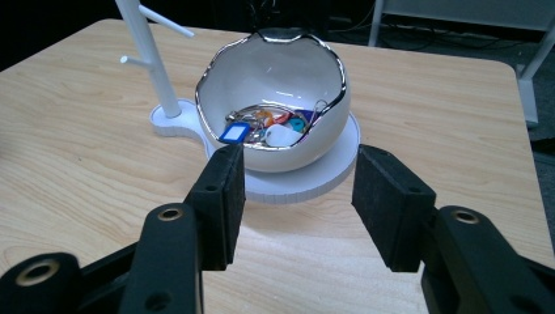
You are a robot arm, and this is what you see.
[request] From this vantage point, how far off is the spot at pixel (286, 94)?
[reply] Around 30 centimetres.
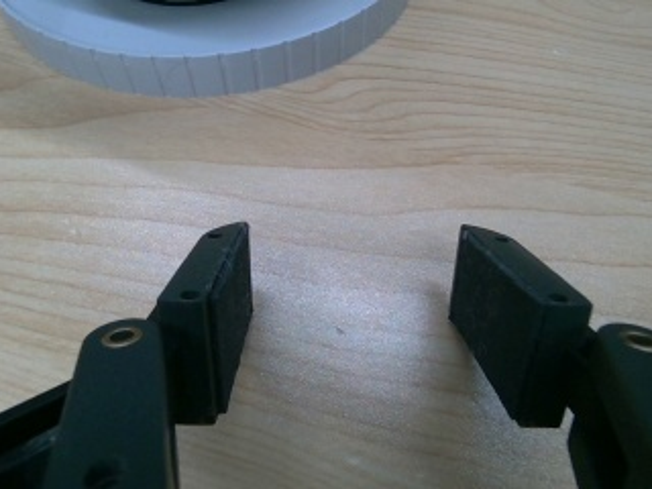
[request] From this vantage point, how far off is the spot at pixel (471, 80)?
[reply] Around 15 centimetres.
